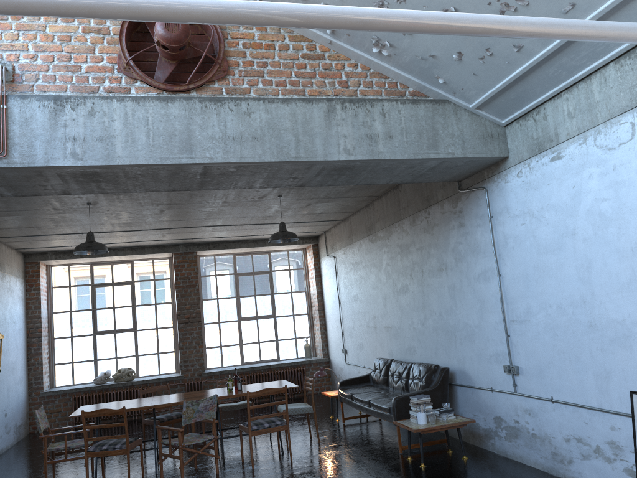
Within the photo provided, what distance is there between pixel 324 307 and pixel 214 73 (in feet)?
30.0

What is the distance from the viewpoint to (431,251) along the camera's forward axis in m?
8.12

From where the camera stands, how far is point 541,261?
226 inches

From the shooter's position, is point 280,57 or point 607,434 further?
point 280,57

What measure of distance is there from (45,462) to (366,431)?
460 centimetres

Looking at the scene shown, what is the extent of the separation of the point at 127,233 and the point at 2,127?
640 cm

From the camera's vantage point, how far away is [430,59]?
5555 mm

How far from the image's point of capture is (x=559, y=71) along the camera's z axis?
5.08 m

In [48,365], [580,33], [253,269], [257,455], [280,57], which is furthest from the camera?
[253,269]

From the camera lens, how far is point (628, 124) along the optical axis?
15.0 ft

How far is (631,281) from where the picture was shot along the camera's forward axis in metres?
4.65

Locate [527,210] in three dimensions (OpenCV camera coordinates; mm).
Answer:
(2242, -304, 5927)

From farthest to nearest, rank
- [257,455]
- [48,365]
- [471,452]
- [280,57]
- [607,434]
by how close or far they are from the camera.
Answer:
1. [48,365]
2. [257,455]
3. [471,452]
4. [280,57]
5. [607,434]

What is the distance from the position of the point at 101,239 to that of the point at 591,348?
9565mm

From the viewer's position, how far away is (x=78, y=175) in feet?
17.3

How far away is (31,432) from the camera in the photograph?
467 inches

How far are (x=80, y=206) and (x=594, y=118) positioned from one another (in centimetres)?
714

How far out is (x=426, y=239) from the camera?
27.1ft

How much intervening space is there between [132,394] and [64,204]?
567 cm

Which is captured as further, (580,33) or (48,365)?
(48,365)

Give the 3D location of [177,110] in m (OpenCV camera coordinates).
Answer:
(-1.35, -1.23, 5.29)

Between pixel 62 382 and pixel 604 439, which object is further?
pixel 62 382

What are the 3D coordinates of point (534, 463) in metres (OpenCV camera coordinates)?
(2.37, 2.46, 6.05)
